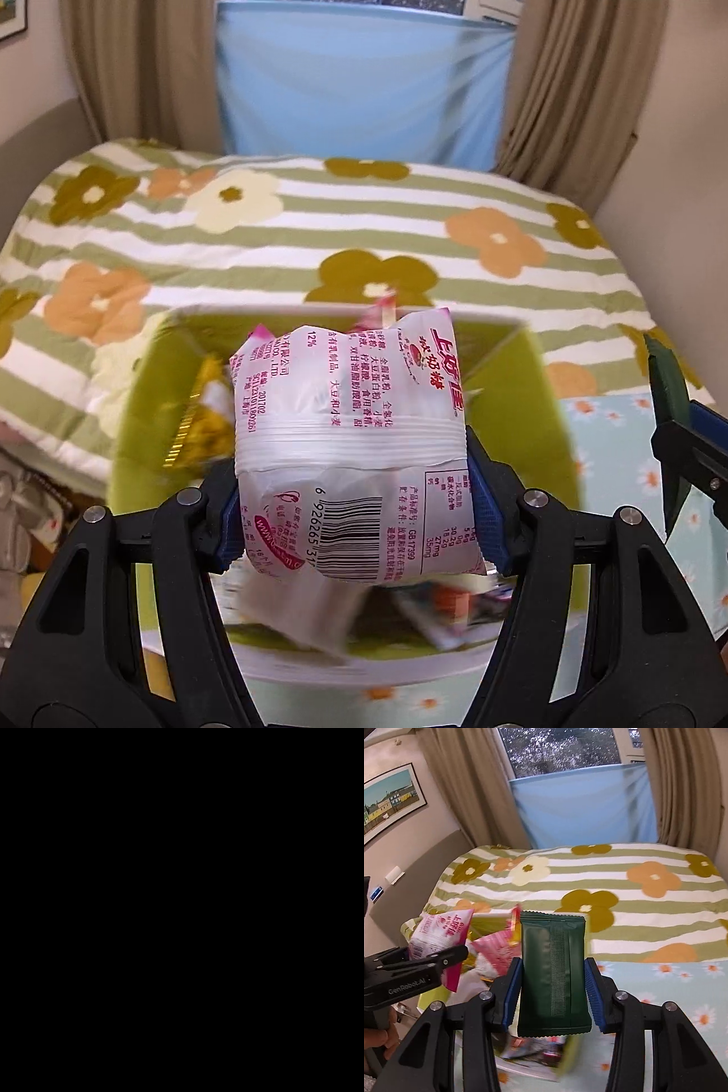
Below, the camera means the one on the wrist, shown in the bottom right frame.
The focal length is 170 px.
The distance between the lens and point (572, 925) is 13 centimeters.
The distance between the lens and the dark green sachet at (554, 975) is 11 centimeters.
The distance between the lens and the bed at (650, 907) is 61 centimeters.
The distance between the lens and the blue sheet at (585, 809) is 113 centimeters.
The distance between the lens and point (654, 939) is 51 centimeters.
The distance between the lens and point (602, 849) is 97 centimeters.
